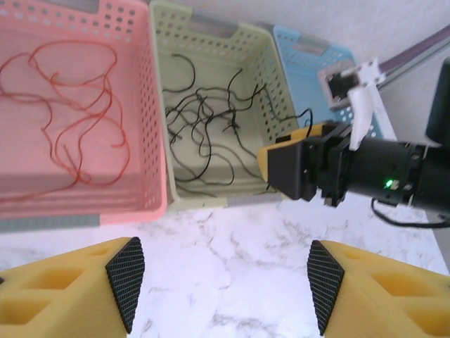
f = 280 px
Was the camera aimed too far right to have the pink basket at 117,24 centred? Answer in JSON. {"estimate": "yes"}
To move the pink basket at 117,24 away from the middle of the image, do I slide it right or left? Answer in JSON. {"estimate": "left"}
